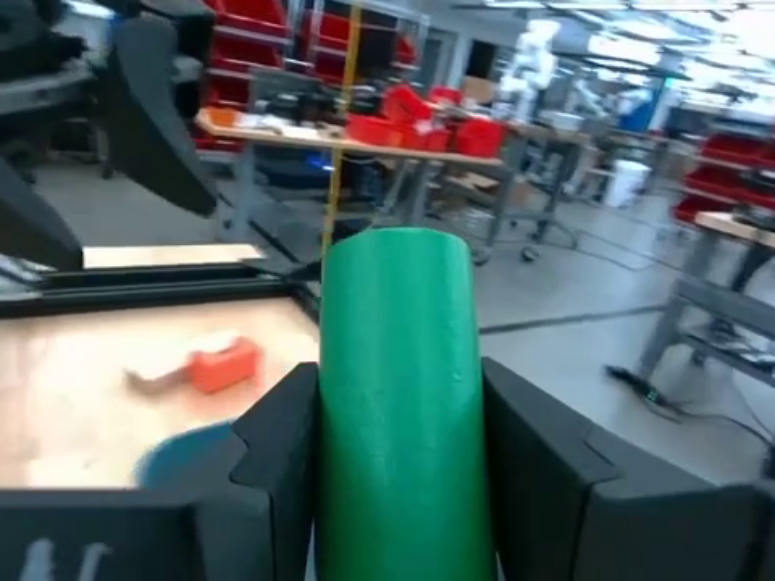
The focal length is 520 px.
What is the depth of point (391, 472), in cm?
7.8
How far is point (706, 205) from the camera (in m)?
3.69
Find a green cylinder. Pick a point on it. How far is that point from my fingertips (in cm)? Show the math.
Where the fingertips would meet: at (384, 381), depth ≈ 10.9 cm
Green cylinder: at (402, 468), depth ≈ 7.8 cm
Ahead = object depth − fingertip depth = 7.8 − 10.9 = -3.1 cm
Right of the fingertips ≈ 0.0 cm
Down from the fingertips ≈ 0.8 cm
Distance = √(ahead² + right² + down²) = √((-3.1)² + 0.0² + 0.8²) = 3.2 cm
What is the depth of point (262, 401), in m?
0.08
